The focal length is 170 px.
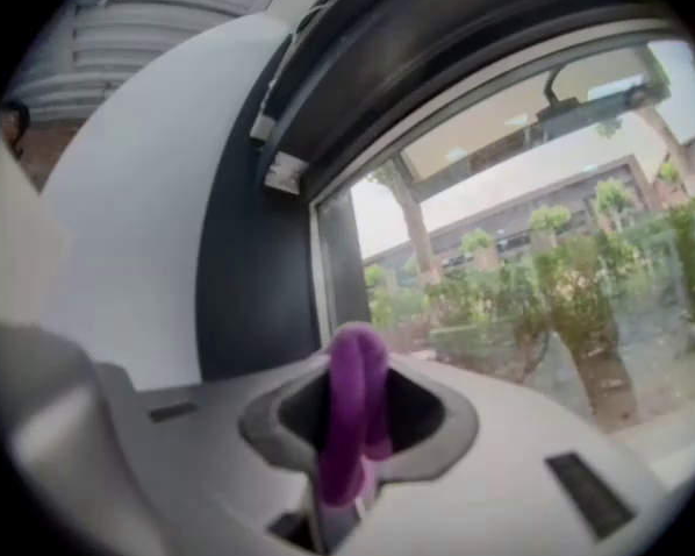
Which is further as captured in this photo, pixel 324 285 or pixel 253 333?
pixel 324 285

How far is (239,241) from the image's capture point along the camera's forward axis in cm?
14.0

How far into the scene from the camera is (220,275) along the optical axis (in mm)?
125

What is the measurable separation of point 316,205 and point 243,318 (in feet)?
0.498

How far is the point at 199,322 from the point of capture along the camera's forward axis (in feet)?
0.353

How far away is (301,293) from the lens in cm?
17.2

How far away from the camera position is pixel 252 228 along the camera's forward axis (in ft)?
0.493

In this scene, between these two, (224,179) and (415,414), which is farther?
(224,179)

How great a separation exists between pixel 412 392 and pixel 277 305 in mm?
127

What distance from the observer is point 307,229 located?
19.2 centimetres

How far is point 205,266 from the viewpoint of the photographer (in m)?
0.118

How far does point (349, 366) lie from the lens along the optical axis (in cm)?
8.2

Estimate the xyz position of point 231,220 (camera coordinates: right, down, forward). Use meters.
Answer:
(-0.104, -0.051, 0.138)

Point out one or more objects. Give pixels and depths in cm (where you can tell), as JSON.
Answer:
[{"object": "cloth", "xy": [352, 404], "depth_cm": 7.6}, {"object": "glass", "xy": [541, 269]}]

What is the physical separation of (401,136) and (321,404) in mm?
202

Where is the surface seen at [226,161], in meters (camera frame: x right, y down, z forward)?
(-0.127, -0.118, 0.139)

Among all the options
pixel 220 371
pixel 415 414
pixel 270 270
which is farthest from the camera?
pixel 270 270

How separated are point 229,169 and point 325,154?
0.331 ft
